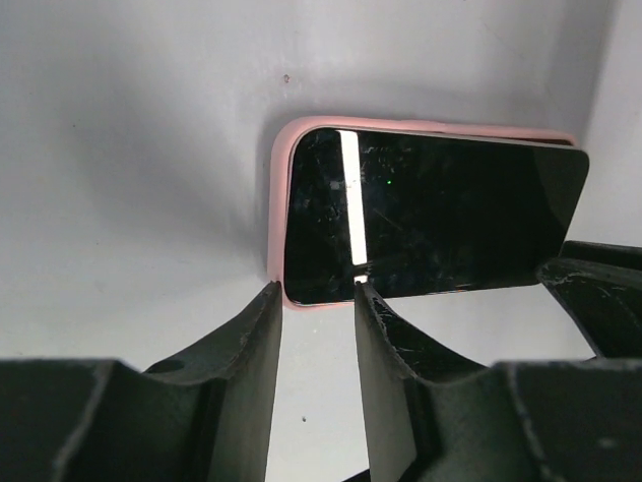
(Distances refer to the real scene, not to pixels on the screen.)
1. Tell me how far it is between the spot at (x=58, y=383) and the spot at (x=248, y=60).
12 centimeters.
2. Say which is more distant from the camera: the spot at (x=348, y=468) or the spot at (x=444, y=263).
The spot at (x=348, y=468).
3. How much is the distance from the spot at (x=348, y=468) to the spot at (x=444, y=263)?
15 centimeters.
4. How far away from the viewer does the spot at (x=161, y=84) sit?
12 centimeters.
